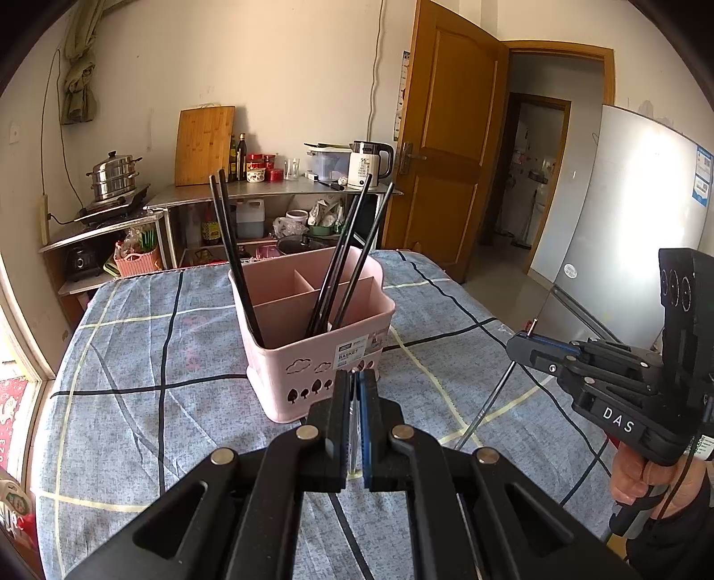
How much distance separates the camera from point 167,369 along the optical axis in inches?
11.35

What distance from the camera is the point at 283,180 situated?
1317 mm

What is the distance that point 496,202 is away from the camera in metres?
2.859

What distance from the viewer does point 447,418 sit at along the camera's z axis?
28.8 centimetres

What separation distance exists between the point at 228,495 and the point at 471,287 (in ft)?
7.547

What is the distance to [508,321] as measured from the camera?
1769 millimetres

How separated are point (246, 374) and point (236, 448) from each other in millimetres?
104

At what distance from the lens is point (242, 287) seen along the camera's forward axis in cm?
20.1

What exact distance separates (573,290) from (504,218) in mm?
2836

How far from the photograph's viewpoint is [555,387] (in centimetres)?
32.5

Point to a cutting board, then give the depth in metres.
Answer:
(204, 146), 1.092 metres

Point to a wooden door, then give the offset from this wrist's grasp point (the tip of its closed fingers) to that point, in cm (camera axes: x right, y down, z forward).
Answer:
[447, 157], offset (55.3, -90.8, 123.6)

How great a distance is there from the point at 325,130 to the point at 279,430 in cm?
159.2

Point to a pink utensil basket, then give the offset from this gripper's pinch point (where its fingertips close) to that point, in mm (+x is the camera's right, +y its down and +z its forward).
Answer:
[313, 358], offset (-35, 11, 111)

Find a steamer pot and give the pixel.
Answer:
[114, 177]

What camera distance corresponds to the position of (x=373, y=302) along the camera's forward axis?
30.6cm

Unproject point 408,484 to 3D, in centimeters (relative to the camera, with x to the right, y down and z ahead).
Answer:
(1.6, 4.9, 6.4)

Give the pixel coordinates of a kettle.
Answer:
(369, 166)

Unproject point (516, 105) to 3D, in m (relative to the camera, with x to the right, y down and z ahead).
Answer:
(1.913, -2.340, 2.112)

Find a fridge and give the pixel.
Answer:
(625,224)

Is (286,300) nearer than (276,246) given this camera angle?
Yes

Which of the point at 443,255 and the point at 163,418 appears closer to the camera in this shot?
the point at 163,418

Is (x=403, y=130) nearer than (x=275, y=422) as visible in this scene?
No
